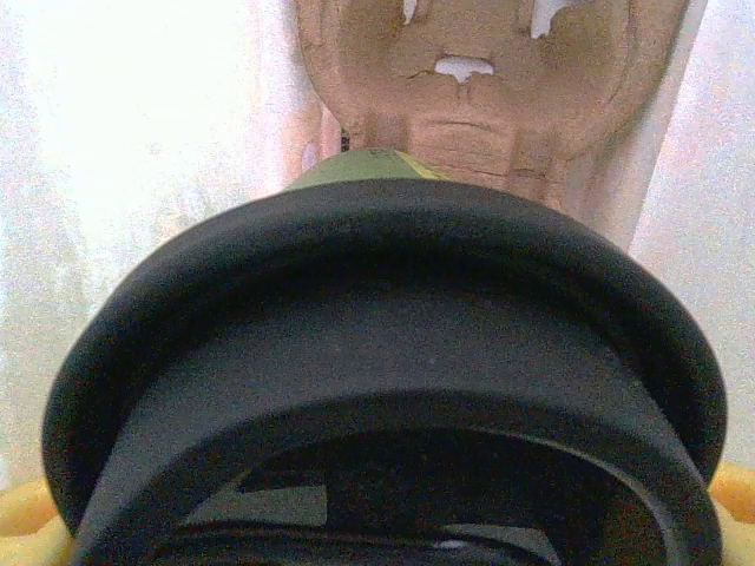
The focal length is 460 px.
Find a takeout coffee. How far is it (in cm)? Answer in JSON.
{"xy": [389, 377], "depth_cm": 4.4}
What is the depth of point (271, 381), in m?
0.046
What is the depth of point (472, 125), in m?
0.172
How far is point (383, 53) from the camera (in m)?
0.170
